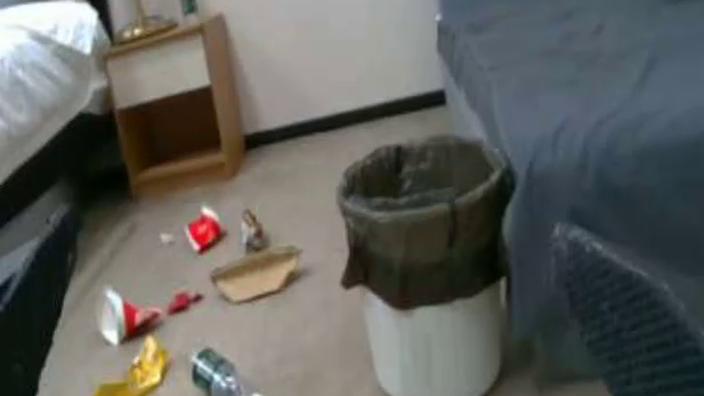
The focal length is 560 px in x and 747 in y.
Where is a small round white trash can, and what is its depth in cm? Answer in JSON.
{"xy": [435, 353], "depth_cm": 78.9}
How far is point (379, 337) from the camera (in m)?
0.853
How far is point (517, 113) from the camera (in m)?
0.820
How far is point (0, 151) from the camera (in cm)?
141.6
